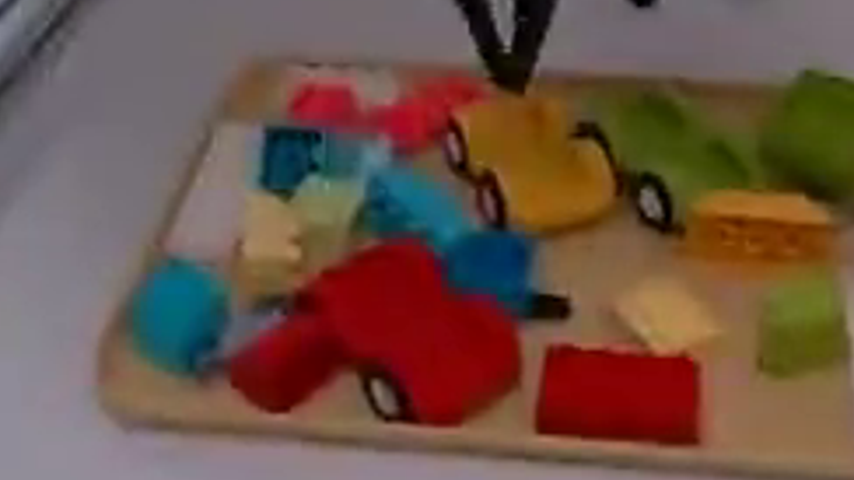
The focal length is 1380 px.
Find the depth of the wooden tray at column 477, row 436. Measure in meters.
About 0.539 meters.
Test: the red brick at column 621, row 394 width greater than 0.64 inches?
Yes.
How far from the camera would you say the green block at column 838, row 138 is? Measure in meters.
About 0.661 meters.
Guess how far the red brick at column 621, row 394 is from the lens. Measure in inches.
About 21.3 inches.
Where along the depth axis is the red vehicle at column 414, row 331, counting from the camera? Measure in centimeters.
About 55.8 centimeters.
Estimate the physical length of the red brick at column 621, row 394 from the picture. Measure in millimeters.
About 63 millimeters.
